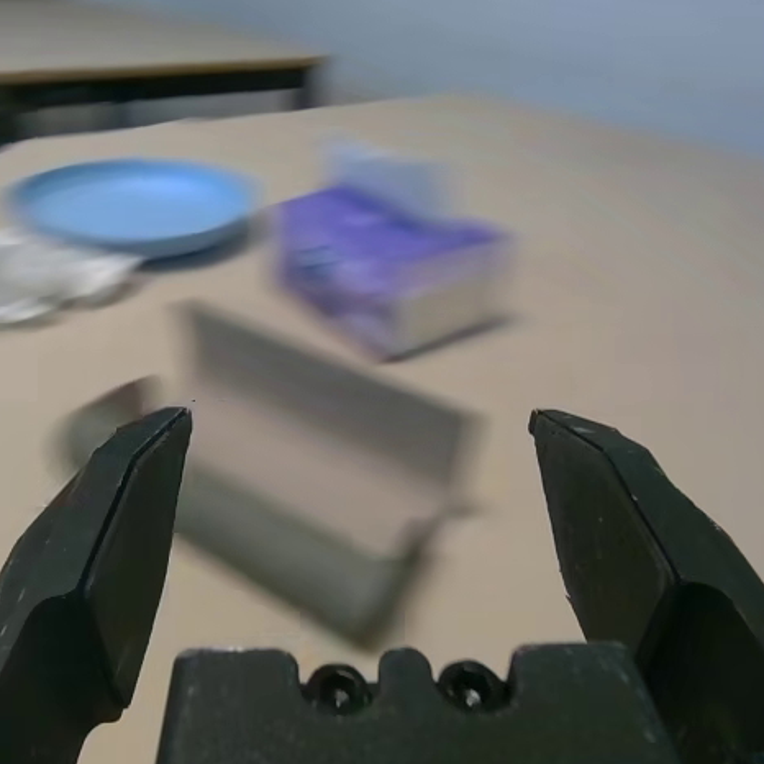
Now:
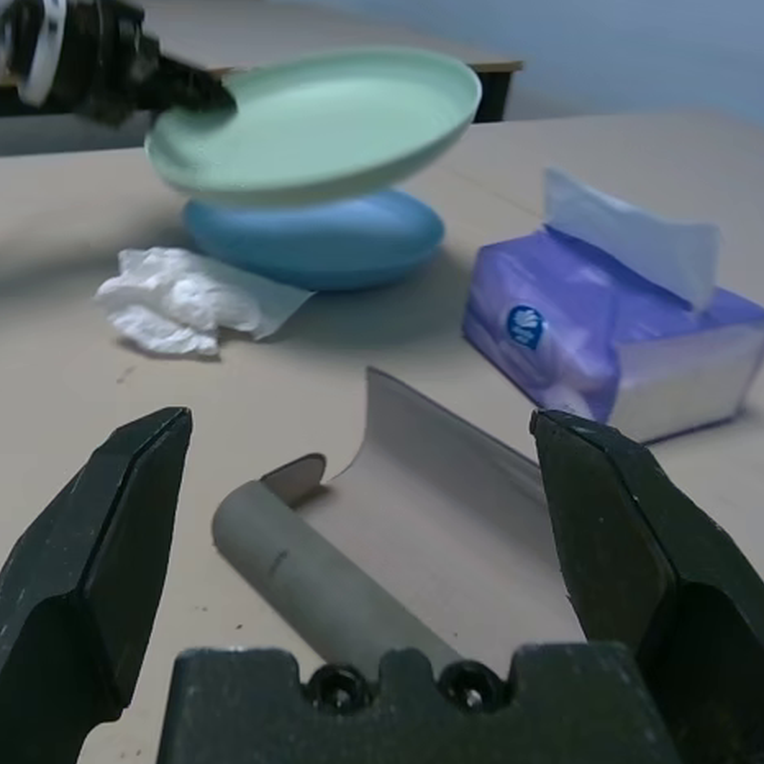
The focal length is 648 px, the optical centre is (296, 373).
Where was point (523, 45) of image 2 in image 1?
[328, 37]
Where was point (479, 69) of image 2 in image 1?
[286, 63]
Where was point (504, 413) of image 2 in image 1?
[315, 337]
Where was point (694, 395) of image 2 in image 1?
[457, 303]
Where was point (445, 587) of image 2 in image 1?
[270, 463]
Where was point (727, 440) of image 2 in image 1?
[488, 337]
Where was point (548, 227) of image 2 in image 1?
[335, 181]
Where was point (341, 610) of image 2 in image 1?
hidden
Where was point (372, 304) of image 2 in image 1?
[199, 264]
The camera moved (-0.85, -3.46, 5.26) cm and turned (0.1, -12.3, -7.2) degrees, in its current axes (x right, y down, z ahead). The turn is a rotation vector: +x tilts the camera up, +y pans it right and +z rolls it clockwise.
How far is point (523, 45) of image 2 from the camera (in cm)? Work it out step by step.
Match in image 1: (328, 37)
Lens distortion: small
With the camera's turn undone = (328, 37) rotated by (-0.1, 12.3, 7.2) degrees = (515, 40)
Parallax in x = 515 - 523 = -8 px, too small to triangulate
Estimated depth ≈ 172.2 cm
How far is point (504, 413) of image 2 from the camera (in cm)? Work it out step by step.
Match in image 1: (315, 337)
Lens distortion: small
With the camera's turn undone = (315, 337) rotated by (-0.1, 12.3, 7.2) degrees = (461, 349)
Parallax in y = 349 - 413 = -64 px
Pixels from centre = 349 - 373 = -24 px
Depth = (focal length · move down - pixels from centre · move ahead) / parallax = (648 · (-3.46) - (-24) · 5.26) / (-64) = (-2242.08 - (-126.24)) / (-64) = -2115.84 / (-64) = 33.1 cm
